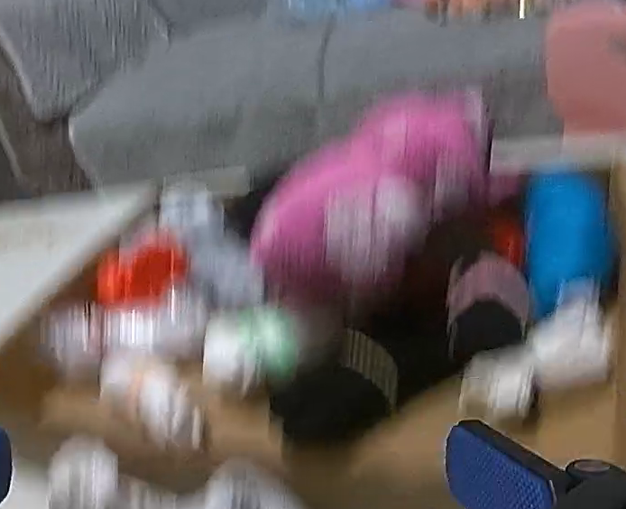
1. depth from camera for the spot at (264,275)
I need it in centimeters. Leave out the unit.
31.4
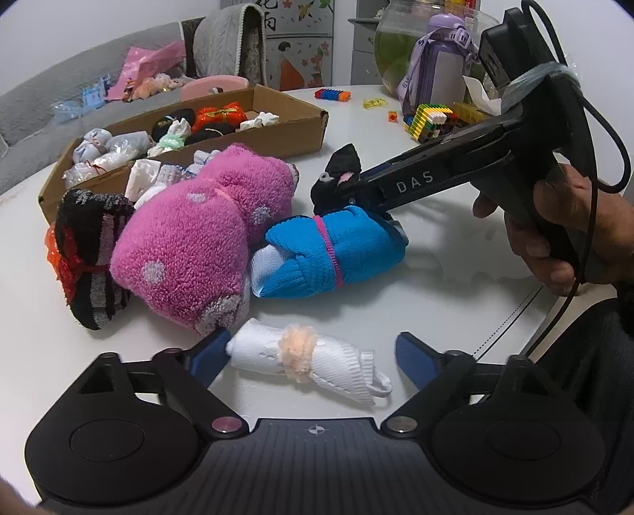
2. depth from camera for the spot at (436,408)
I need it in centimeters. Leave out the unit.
6.5
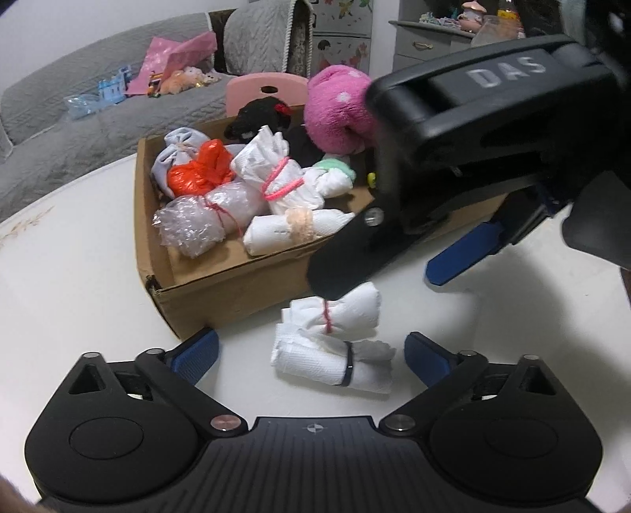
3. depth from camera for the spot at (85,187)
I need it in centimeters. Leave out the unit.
28.1
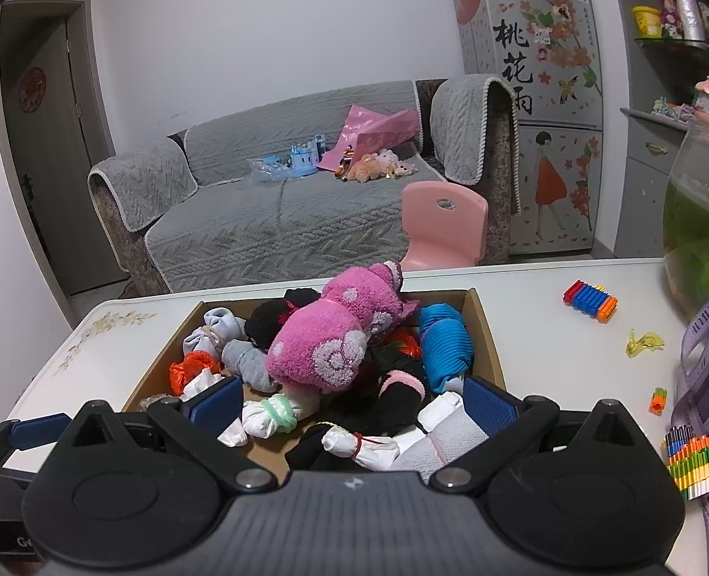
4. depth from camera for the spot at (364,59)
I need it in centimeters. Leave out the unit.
134.7
